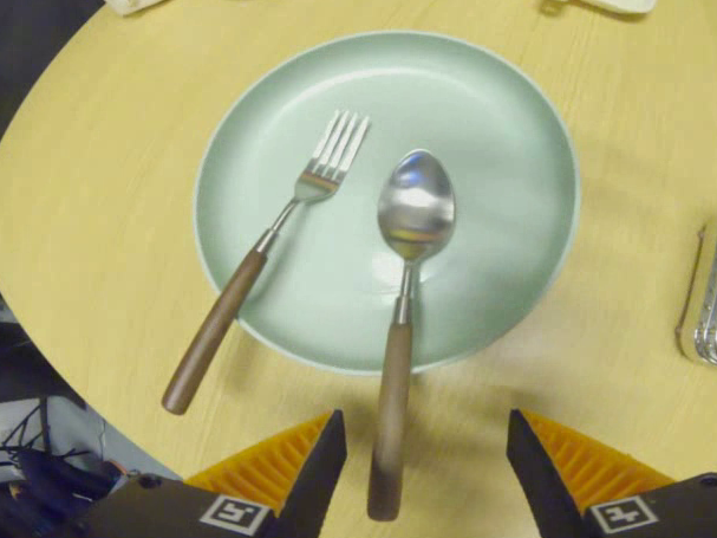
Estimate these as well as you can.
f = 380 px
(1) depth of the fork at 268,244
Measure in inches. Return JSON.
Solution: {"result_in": 7.4}
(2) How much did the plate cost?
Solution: Can't tell from the photo.
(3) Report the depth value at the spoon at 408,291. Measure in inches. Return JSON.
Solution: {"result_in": 7.0}
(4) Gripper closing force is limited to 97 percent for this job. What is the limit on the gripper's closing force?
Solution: The gripper's closing force is limited to 97 percent.
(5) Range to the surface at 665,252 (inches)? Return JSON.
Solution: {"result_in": 6.2}
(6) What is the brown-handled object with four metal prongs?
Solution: A fork
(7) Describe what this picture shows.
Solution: A fork and a spoon with brown handles rest on a pale green plate on a light wooden table, with a gripper's orange and black fingers in front.
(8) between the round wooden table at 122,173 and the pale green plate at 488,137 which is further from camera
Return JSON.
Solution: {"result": "round wooden table"}
